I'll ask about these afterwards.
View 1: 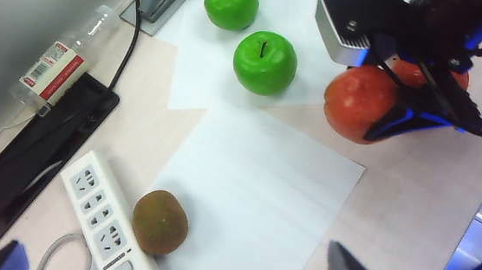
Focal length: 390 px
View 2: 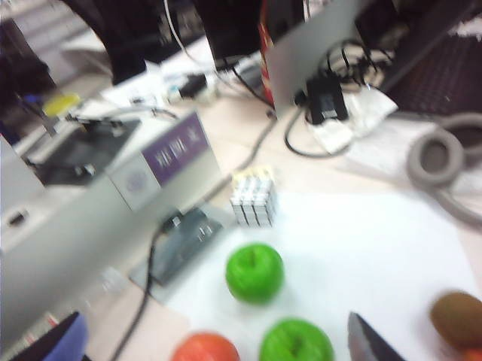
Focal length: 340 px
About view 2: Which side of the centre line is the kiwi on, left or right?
right
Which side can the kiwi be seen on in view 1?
left
